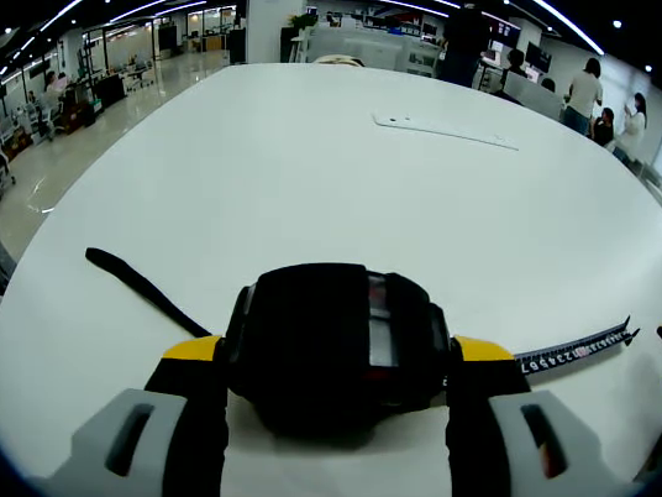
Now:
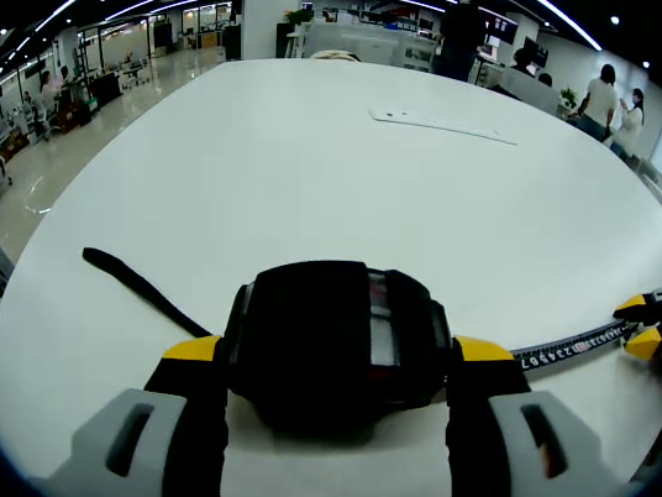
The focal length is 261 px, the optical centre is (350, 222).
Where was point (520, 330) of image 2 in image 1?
[521, 334]
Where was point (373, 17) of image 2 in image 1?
[377, 22]
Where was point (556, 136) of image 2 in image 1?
[558, 141]
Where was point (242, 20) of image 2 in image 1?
[247, 24]
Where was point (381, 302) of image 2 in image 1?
[380, 304]
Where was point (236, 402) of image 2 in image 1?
[236, 402]
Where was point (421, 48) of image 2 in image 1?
[425, 53]
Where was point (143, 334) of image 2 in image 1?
[145, 334]
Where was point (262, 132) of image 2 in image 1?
[265, 136]
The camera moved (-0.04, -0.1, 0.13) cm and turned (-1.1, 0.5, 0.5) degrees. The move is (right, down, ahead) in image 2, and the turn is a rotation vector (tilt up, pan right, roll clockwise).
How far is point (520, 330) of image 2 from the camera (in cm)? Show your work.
Same point in image 1: (521, 334)
Lens distortion: too large to triangulate
Depth by eye ≈ 15.0 cm
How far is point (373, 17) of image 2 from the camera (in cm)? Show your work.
Same point in image 1: (377, 22)
Lens distortion: too large to triangulate
Depth by eye ≈ 502.2 cm
